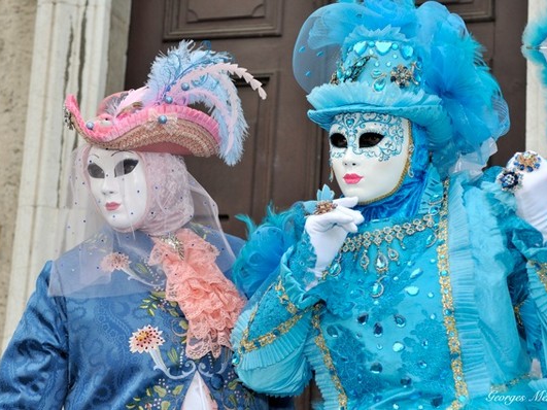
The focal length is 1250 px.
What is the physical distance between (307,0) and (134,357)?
1.94 metres

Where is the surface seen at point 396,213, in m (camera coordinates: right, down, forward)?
(0.34, 0.02, 3.52)

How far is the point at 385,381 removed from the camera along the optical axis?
3395 millimetres

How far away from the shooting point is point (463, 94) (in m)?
3.57

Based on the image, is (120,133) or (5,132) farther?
(5,132)

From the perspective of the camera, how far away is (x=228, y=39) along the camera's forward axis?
16.8ft

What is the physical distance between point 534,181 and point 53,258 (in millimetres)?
2419

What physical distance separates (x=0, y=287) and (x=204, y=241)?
5.02ft

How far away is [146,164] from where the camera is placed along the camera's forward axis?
12.6 feet

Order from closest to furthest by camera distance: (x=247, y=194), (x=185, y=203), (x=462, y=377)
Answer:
(x=462, y=377)
(x=185, y=203)
(x=247, y=194)

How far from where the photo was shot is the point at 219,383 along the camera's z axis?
3721 mm

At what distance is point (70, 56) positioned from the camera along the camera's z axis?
16.9 feet

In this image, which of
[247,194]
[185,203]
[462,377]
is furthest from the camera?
[247,194]

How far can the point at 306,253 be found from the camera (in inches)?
135

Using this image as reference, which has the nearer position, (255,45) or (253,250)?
(253,250)

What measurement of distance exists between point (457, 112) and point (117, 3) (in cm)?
212

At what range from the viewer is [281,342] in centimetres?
352

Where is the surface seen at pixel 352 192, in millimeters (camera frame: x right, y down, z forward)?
(221, -36, 3484)

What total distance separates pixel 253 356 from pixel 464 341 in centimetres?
60

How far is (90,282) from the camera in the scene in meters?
3.78

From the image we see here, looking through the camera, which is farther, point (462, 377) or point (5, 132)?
point (5, 132)

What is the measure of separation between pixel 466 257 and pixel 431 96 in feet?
1.53

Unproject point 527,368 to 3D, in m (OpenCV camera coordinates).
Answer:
(0.70, 0.45, 3.44)
